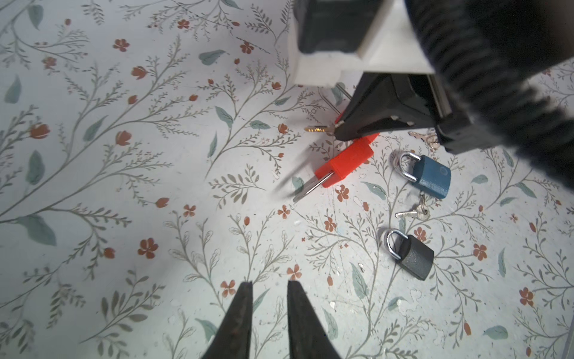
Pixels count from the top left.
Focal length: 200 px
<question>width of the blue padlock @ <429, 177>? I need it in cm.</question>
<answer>3.8</answer>
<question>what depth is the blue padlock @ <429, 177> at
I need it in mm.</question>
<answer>223</answer>
